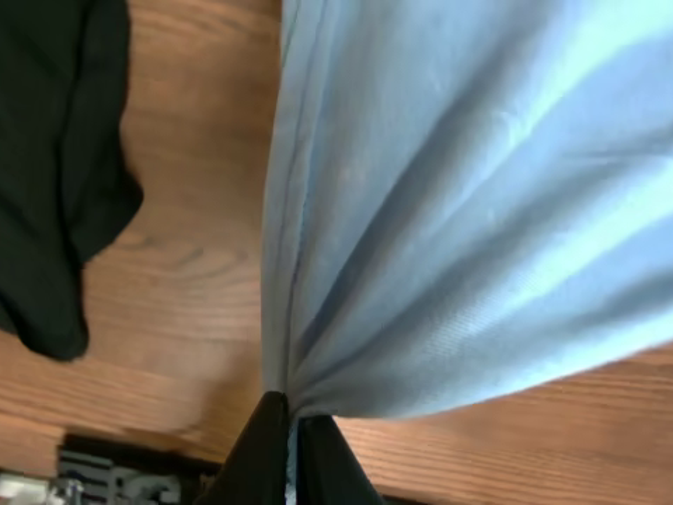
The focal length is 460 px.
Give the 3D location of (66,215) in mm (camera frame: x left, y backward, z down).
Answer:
(182, -291, -25)

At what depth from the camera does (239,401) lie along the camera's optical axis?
1.238 ft

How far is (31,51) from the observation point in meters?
0.25

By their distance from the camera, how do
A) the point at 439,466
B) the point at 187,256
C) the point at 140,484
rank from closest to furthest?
the point at 187,256
the point at 140,484
the point at 439,466

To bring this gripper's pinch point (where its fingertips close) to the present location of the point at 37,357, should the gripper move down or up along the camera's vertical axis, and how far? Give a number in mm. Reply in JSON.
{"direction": "down", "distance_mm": 53}

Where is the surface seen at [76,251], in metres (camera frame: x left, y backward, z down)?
(0.188, -0.312, -0.001)

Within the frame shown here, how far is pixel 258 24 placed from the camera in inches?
10.93

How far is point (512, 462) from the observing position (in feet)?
1.34

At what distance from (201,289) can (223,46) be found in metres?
0.17

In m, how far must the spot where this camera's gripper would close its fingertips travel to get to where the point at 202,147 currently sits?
0.25

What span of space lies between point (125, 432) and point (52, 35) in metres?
0.32

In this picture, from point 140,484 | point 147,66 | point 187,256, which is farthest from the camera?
point 140,484

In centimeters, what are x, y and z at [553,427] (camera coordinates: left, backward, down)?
(-18.1, -39.7, 14.7)

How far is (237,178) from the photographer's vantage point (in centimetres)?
31.0

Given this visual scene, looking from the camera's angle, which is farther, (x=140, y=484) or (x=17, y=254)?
(x=140, y=484)

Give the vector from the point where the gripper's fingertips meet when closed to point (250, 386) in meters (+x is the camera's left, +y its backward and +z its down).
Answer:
(0.062, -0.279, 0.077)

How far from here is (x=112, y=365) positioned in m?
0.36

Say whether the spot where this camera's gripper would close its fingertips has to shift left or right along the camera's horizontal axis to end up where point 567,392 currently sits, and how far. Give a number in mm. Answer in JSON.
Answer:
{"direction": "right", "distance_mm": 195}

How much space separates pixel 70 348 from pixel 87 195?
134 millimetres

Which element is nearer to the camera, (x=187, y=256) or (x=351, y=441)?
(x=187, y=256)

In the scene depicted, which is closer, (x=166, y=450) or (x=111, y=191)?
(x=111, y=191)

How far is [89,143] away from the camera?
0.903ft

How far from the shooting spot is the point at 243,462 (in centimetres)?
6.3

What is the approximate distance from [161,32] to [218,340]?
0.22m

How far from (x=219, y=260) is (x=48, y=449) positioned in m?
0.26

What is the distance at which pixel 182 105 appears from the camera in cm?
29.2

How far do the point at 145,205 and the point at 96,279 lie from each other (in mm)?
75
